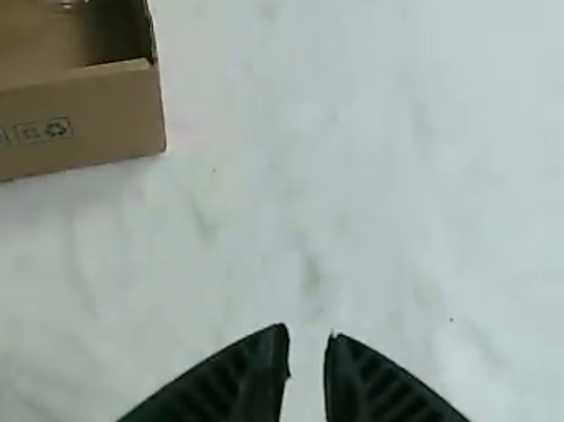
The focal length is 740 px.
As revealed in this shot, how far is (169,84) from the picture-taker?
1.043ft

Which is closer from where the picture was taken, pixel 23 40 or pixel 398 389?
pixel 398 389

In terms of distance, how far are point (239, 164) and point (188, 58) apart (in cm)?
5.7

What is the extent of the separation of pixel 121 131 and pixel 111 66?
33mm

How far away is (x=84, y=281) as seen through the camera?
0.27 meters

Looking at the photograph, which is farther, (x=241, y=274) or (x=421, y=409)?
(x=241, y=274)

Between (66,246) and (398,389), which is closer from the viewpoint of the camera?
(398,389)

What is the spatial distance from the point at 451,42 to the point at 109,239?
0.566 ft

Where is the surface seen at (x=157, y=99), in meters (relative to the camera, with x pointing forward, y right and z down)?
(0.269, -0.044, -0.039)

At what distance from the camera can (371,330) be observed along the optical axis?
26.6cm

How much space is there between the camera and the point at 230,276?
0.905 ft

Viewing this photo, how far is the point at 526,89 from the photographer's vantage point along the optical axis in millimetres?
321

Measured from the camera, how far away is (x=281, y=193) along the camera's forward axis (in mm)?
294

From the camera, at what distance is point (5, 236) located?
282 millimetres

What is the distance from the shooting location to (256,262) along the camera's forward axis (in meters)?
0.28

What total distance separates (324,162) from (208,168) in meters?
0.05

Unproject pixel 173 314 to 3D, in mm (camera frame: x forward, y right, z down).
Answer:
(268, -38, 37)

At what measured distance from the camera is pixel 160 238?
11.15 inches

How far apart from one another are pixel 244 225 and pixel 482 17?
0.501 ft

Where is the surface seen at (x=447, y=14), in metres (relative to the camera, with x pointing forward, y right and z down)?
(0.341, 0.076, -0.091)

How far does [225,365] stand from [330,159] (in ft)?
0.62
